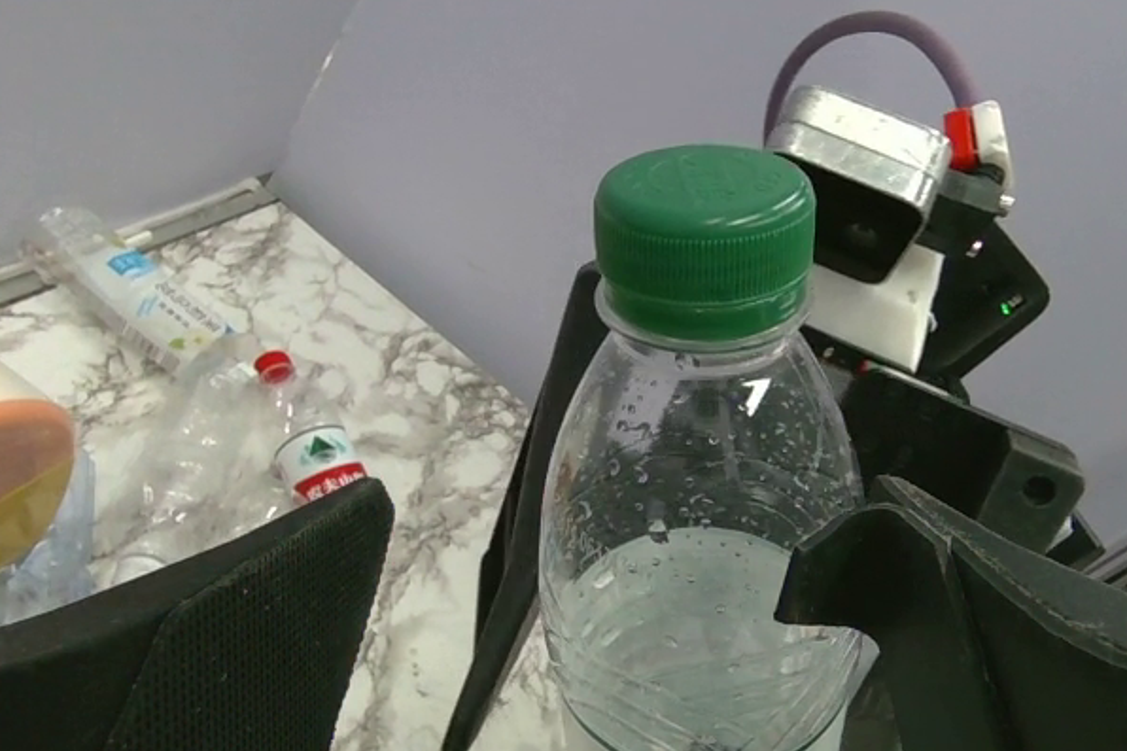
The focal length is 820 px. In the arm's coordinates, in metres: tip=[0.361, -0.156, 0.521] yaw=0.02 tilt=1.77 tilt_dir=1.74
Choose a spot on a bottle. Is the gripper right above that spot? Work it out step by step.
Bottle: pixel (704, 470)
Where the gripper would land: (619, 492)
Offset right in the image ≈ 0.001 m
Offset up in the image ≈ -0.015 m (as if seen from straight overhead; perspective puts the point's pixel above the landing spot)
Image right, in the arm's axes = (cos(yaw), sin(yaw)) = (cos(0.02), sin(0.02)) = (1.000, 0.020)
Image up, in the arm's axes = (-sin(yaw), cos(yaw)) = (-0.020, 1.000)
Move = offset right × image right + offset up × image up = 0.001 × (1.000, 0.020) + (-0.015) × (-0.020, 1.000) = (0.001, -0.015) m
Target = tip + move = (0.361, -0.156) + (0.001, -0.015) = (0.362, -0.171) m
Length of the move = √(0.001² + (-0.015)²) = 0.015 m
Lined up (within 0.02 m)? 0.015 < 0.02, so yes
